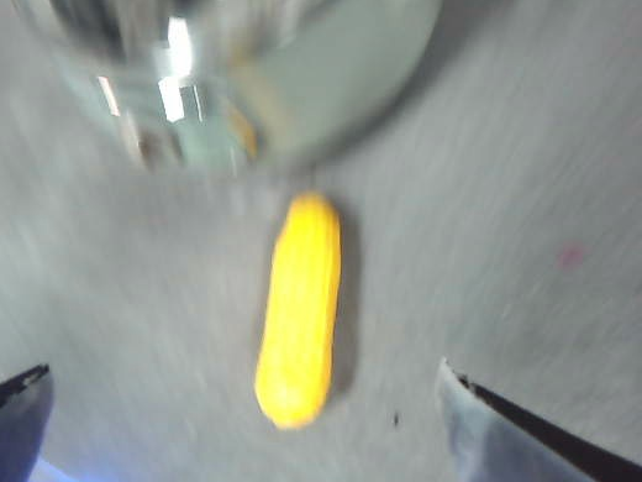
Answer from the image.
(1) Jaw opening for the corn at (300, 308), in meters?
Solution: 0.041 meters wide.
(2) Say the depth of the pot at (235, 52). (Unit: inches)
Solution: It's about 9.9 inches away.
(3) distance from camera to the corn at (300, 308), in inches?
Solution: It's roughly 12.2 inches from the lens.
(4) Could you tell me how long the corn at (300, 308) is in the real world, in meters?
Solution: That's around 0.142 meters.
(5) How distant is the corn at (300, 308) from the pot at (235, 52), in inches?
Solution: Approximately 5.4 inches.
